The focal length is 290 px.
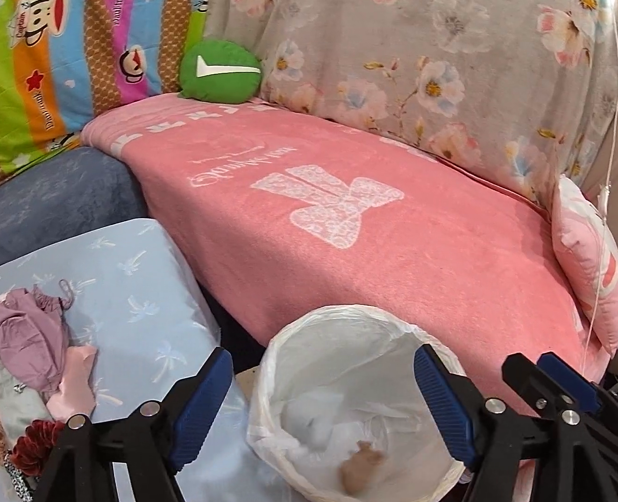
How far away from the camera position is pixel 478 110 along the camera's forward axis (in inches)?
26.46

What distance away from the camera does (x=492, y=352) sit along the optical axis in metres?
0.299

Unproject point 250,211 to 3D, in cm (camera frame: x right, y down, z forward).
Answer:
(-9.1, -6.1, 43.5)

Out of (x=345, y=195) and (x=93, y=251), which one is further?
(x=345, y=195)

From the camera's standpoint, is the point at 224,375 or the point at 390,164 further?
the point at 390,164

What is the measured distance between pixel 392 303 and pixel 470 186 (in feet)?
1.866

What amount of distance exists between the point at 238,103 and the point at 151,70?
1.317ft

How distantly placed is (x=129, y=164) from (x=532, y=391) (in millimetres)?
813

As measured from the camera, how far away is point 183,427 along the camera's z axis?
6.8 cm

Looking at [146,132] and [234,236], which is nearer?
[234,236]

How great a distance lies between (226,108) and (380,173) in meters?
0.633

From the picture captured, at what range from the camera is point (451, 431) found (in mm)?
70

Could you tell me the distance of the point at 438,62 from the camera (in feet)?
2.162

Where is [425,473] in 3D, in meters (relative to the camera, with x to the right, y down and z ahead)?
(0.129, 0.249, 0.230)

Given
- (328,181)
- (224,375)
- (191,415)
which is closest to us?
(191,415)

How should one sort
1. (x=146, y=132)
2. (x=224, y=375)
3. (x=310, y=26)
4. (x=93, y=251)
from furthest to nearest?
1. (x=310, y=26)
2. (x=146, y=132)
3. (x=93, y=251)
4. (x=224, y=375)

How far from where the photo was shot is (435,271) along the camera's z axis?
1.322ft

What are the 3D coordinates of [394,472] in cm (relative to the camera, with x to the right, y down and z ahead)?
(11.4, 30.2, 29.4)

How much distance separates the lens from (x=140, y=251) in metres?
0.389

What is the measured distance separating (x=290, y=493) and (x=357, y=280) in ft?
0.865

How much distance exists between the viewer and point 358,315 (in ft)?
1.142

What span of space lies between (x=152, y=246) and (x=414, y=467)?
0.488 m

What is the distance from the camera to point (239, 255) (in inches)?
18.13
